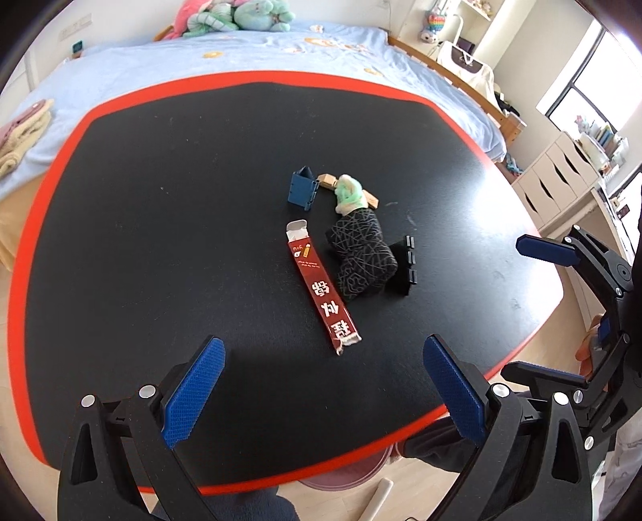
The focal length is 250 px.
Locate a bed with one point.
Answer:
[281, 52]

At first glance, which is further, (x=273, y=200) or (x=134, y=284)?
(x=273, y=200)

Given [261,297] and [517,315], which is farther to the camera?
[517,315]

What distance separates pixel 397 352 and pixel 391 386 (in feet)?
0.082

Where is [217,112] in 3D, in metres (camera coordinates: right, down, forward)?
(-0.131, -0.194, 0.237)

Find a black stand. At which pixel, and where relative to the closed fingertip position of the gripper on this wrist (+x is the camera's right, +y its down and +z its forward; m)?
(403, 267), offset (0.058, -0.038, 0.041)

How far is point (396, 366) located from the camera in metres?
0.158

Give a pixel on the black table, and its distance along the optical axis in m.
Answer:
[161, 241], 0.156 m

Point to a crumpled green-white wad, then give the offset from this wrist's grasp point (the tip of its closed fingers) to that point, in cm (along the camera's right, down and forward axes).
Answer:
(350, 192), offset (2.1, -9.8, 6.2)

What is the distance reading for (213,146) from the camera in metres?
0.209

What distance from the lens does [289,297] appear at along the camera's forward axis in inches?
6.41

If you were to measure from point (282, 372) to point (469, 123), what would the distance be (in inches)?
34.33

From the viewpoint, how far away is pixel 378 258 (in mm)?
147

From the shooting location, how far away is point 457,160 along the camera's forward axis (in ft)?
1.036

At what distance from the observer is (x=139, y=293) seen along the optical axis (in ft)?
0.447

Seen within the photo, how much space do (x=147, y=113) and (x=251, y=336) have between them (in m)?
0.326

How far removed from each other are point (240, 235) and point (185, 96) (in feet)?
0.893

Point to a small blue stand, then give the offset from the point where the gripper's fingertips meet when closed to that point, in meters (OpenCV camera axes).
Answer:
(303, 192), offset (-0.016, -0.095, 0.053)

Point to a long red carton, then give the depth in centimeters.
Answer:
(323, 289), 15.5 centimeters

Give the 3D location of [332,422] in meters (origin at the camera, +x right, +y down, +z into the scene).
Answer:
(0.005, 0.094, 0.133)

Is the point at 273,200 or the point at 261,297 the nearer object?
the point at 261,297

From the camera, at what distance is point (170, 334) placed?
132 millimetres

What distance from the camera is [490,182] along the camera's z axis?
0.320m
